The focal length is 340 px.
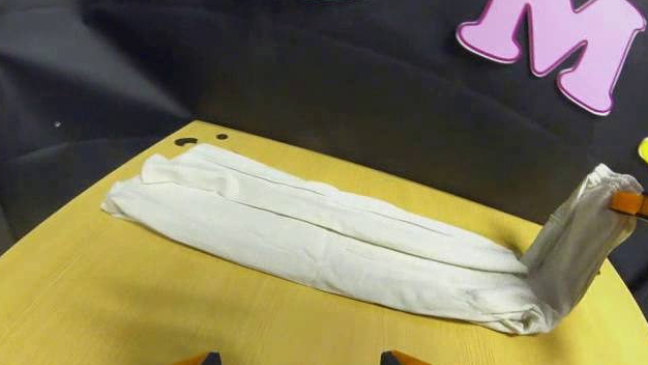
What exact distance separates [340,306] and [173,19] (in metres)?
0.593

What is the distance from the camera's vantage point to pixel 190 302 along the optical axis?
0.284m

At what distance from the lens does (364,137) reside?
628 millimetres

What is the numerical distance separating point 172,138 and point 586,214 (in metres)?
0.730

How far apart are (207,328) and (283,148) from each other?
0.470 m

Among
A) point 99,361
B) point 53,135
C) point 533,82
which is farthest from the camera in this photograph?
point 53,135

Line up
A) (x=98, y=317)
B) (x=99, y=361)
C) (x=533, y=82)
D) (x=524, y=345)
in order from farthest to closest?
1. (x=533, y=82)
2. (x=524, y=345)
3. (x=98, y=317)
4. (x=99, y=361)

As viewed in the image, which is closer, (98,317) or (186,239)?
(98,317)

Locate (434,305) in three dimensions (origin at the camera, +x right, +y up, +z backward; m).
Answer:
(0.133, -0.161, -0.352)

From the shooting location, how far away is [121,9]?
0.472 meters

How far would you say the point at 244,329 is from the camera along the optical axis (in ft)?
0.896

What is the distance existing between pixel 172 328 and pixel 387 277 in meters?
0.255

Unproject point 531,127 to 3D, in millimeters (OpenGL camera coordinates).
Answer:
(384, 124, -522)

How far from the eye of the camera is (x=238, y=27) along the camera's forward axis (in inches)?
19.65

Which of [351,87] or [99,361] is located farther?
[351,87]

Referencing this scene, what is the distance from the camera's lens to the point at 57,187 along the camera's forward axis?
0.587 m

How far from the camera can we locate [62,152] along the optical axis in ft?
1.872

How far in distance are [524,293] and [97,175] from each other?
2.903 feet

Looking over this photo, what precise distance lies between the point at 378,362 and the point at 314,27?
0.528 metres

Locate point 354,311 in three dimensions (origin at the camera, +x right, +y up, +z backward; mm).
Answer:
(34, -155, -328)

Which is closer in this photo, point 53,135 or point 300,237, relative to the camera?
point 300,237

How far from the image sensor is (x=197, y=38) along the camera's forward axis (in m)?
0.524

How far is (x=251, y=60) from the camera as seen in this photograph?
0.549 metres
